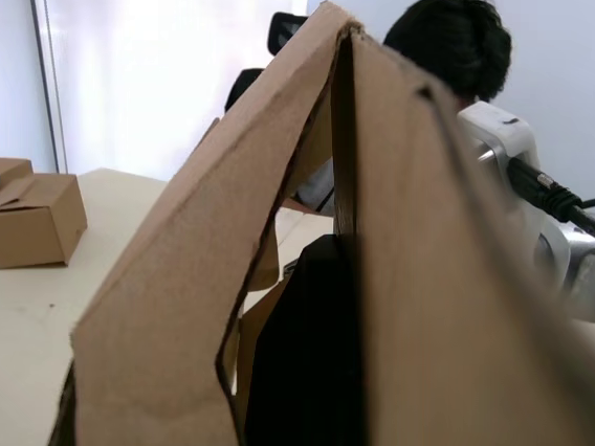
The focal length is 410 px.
- Is point (x=521, y=380) at a shallower depth than point (x=43, y=34)? True or false?
- true
- I'm trying to figure out if point (x=574, y=281) or point (x=411, y=242) is closer to the camera. Which?
- point (x=411, y=242)
- Tell me the distance from the viewpoint to point (x=531, y=143).
- approx. 18.3 cm
- Could you estimate how far point (x=161, y=336) is from the camera?
- approx. 5.4 cm
- Checking: how far is point (x=62, y=186) from my camera right now?
- approx. 51.3 cm
